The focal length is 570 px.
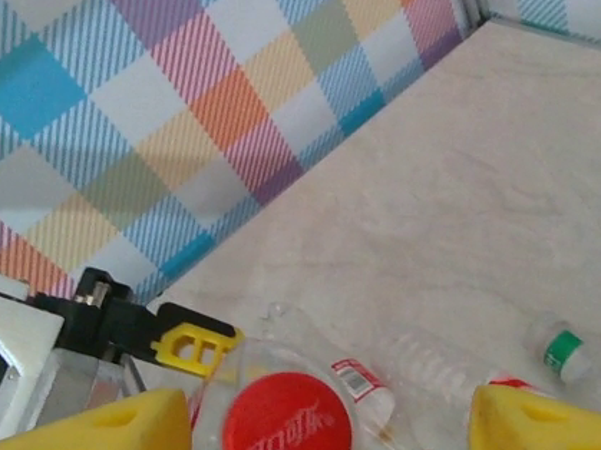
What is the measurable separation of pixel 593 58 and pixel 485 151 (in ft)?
0.640

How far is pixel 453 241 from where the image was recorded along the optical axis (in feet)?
2.021

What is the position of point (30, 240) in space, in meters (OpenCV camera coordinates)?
(-0.336, 0.018, 0.712)

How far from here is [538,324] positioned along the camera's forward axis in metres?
0.471

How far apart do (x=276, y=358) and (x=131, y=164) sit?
629 mm

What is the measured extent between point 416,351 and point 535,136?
0.304 metres

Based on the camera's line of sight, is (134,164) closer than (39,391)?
No

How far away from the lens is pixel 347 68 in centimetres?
83.3

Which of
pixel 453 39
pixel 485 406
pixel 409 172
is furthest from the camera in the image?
pixel 453 39

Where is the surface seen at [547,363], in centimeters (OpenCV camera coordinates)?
(20.4, 11.4, 46.2)

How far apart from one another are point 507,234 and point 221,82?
16.06 inches

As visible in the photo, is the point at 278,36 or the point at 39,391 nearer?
the point at 39,391

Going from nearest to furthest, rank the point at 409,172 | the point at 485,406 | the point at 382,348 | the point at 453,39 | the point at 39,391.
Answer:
the point at 485,406, the point at 39,391, the point at 382,348, the point at 409,172, the point at 453,39

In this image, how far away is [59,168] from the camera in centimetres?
68.7

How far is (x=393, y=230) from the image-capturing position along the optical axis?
66.4 centimetres

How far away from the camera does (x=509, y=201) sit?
2.022ft

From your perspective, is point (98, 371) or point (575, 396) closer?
point (98, 371)

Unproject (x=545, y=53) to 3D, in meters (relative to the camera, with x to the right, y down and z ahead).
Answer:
(0.334, -0.233, 0.745)

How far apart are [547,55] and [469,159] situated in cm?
20.5

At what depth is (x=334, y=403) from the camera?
0.132 m

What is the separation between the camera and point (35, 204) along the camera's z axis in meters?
0.693

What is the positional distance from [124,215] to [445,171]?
1.391 ft

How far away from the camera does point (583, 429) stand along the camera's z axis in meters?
0.073
